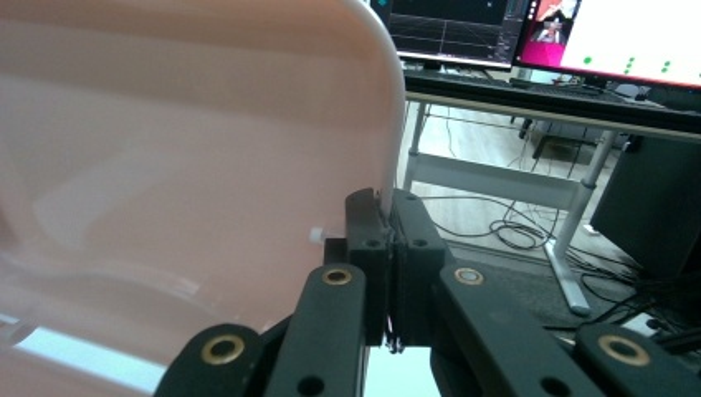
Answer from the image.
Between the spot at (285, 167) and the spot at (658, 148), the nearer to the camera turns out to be the spot at (285, 167).
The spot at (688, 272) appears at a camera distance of 1.4 metres.
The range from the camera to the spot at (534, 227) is 1.9 metres.
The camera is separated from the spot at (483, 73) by 1.5 metres.
